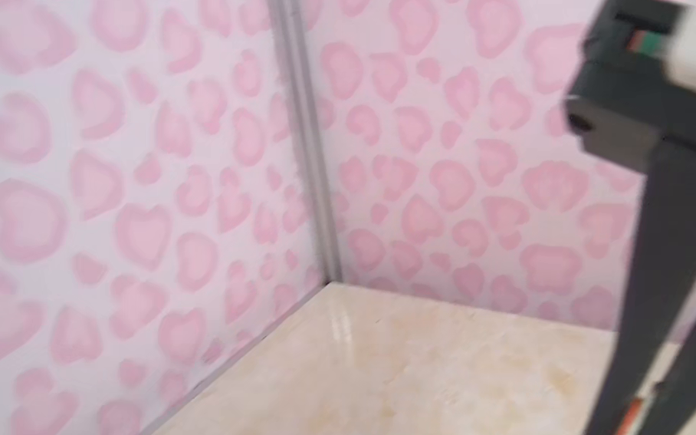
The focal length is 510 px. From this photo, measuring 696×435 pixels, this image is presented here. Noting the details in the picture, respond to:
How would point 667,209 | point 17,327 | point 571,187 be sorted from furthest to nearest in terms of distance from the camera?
1. point 571,187
2. point 17,327
3. point 667,209

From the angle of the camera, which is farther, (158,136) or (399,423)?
(158,136)

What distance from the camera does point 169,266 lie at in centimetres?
66.7

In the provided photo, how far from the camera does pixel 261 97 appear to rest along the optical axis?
31.11 inches

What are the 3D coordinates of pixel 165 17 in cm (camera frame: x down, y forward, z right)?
(-20.3, 66.3, -19.7)

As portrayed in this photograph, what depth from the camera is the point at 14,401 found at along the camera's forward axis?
0.523 meters

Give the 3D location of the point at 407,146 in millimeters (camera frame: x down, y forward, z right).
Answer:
(-93, 787, 92)

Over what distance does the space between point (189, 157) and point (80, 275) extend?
0.187 metres

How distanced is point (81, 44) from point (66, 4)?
3.3cm

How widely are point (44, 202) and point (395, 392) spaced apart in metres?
0.400

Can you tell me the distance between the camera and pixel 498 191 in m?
0.732

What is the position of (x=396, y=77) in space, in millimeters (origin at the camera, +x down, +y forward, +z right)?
(-178, 762, 74)

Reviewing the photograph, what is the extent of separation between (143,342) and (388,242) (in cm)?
39.4

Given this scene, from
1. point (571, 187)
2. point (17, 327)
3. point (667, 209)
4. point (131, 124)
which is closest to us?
point (667, 209)

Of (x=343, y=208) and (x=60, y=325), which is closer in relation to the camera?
(x=60, y=325)

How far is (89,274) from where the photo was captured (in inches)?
23.05

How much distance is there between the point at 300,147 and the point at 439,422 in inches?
18.57

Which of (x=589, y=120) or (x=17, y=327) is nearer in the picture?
(x=589, y=120)

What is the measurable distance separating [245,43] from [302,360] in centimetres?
40.2

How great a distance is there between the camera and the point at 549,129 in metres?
0.670

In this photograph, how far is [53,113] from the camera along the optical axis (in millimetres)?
563

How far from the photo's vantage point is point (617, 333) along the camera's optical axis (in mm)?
114

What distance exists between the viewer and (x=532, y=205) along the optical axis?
2.332 feet
